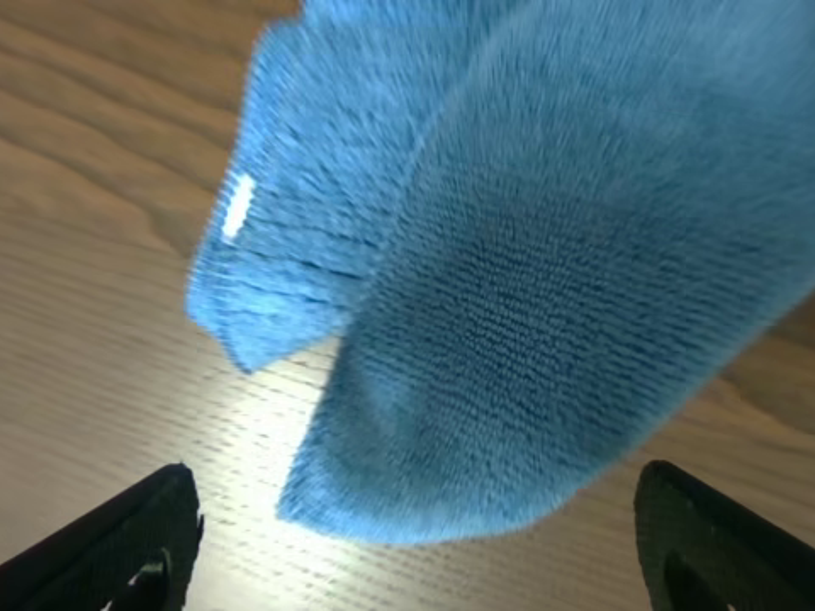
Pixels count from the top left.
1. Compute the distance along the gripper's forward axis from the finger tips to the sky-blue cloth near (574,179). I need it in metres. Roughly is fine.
0.06 metres.
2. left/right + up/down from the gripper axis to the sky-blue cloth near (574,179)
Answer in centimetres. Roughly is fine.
4 centimetres to the right, 4 centimetres up.
